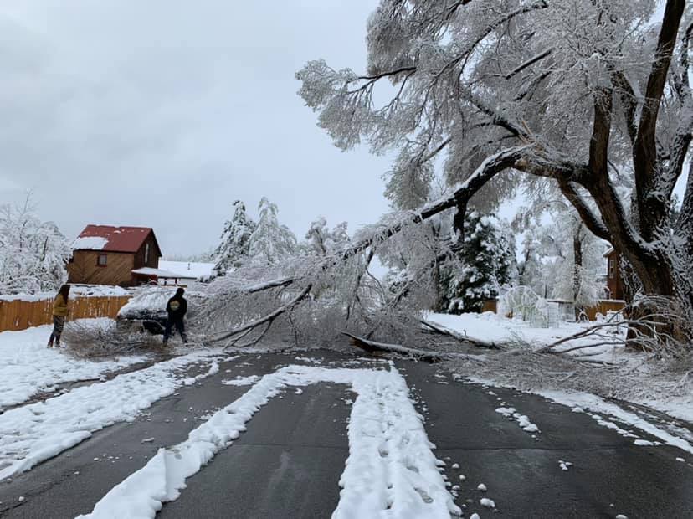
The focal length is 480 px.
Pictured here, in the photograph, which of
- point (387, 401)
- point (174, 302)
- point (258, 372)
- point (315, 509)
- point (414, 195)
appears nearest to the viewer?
point (315, 509)

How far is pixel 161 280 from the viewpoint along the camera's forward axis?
1832 inches

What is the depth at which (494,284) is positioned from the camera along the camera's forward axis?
35.5 metres

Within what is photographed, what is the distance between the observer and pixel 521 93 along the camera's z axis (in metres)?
11.9

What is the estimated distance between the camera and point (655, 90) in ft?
30.9

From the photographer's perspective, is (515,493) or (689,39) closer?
(515,493)

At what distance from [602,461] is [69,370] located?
7671mm

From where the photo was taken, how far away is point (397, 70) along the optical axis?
1264 centimetres

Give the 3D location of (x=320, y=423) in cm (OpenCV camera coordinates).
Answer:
(-27, 175, 511)

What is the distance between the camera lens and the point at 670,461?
4.17 meters

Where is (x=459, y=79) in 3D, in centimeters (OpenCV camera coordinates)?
(253, -405, 1076)

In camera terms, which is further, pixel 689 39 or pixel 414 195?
pixel 414 195

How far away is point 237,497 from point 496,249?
118 feet

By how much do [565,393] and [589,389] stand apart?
45 cm

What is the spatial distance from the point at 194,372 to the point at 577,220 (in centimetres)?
2663

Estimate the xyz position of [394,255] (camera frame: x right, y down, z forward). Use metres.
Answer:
(1.25, -0.10, 12.45)

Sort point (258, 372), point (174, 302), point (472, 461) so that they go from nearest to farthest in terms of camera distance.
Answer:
point (472, 461), point (258, 372), point (174, 302)

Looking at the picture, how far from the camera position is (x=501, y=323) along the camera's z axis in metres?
23.4

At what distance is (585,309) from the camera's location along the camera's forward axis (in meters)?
33.5

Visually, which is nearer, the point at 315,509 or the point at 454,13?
the point at 315,509

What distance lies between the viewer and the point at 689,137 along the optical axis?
1051cm

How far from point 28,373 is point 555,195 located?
15.0 meters

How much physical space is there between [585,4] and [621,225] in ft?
14.6
